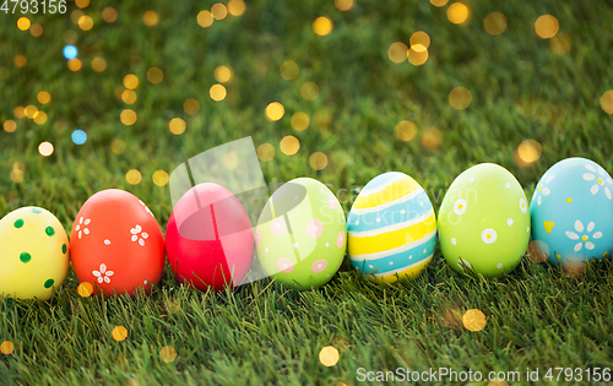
The distance from the camera to the red egg seen at column 117, row 243 is 33 centimetres.
The distance from the camera to the blue and yellow striped egg seen at column 391, row 228 is 33 centimetres.
The distance from the camera to the green egg with polka dots seen at column 484, row 221 is 33 centimetres.
The distance from the camera to the point at column 299, row 320 is 32 centimetres.
